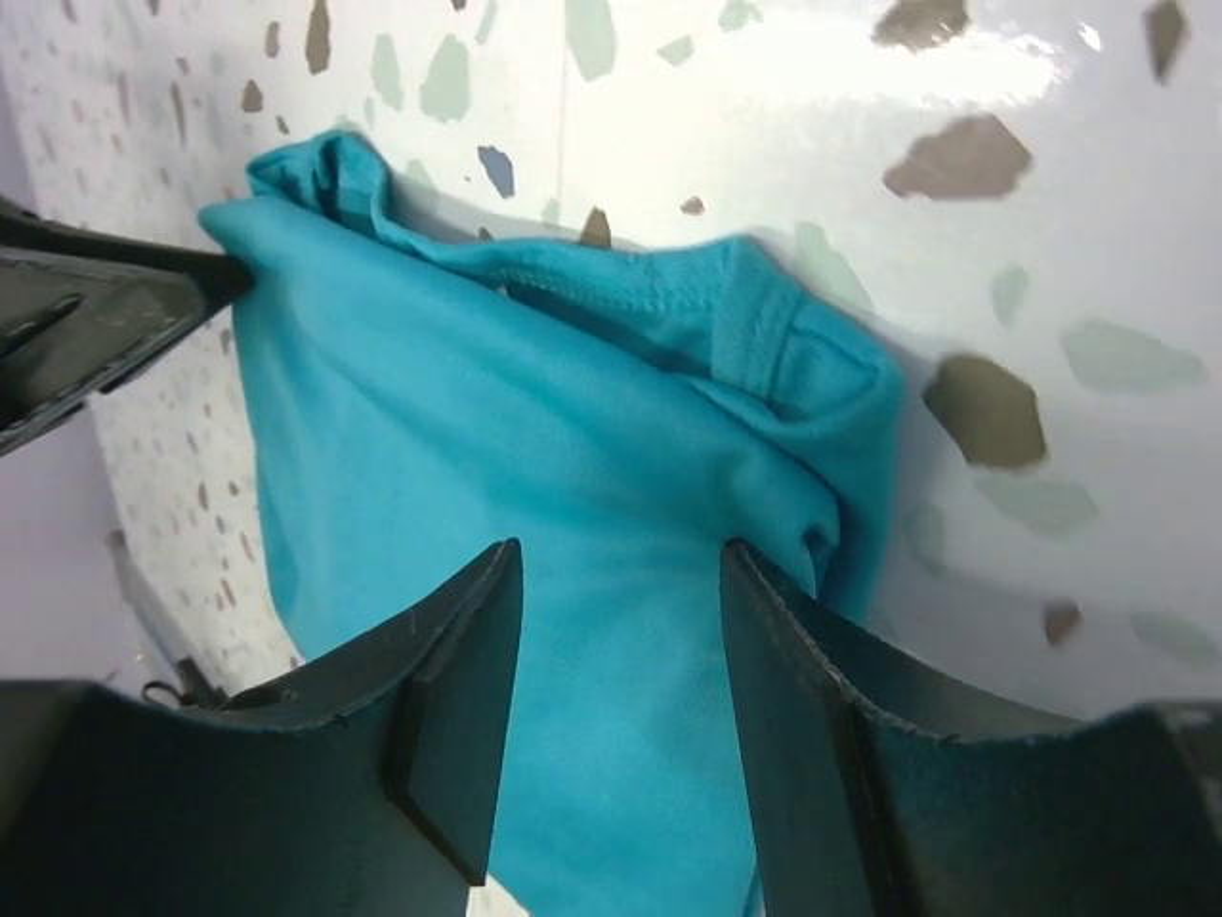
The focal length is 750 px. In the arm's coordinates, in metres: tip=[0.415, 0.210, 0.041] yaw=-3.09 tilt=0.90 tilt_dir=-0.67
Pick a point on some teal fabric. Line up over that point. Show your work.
Teal fabric: at (631, 411)
Going straight down, the gripper lands at: (670, 537)
Offset right in the picture ≈ -0.008 m
Offset up in the picture ≈ 0.026 m
Picture right, in the arm's axes = (cos(yaw), sin(yaw)) = (cos(-3.09), sin(-3.09)) = (-0.999, -0.052)
Picture up, in the arm's axes = (-sin(yaw), cos(yaw)) = (0.052, -0.999)
Move = offset right × picture right + offset up × picture up = -0.008 × (-0.999, -0.052) + 0.026 × (0.052, -0.999) = (0.009, -0.026) m
New position = tip + move = (0.415, 0.210) + (0.009, -0.026) = (0.424, 0.184) m
Distance to move = √(0.009² + (-0.026)²) = 0.028 m
Lined up to begin with (within 0.02 m)? 0.028 ≥ 0.02, so no
